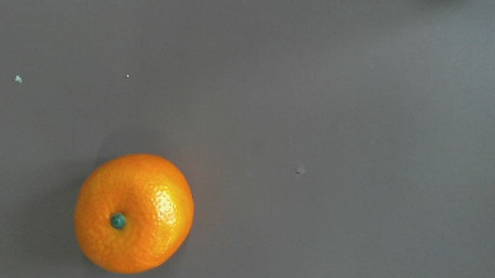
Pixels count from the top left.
Tell me if the orange at pixel x=133, y=217 would slide into a 0.11 metres opening without touching the sides.
a. Yes b. No
Answer: a.
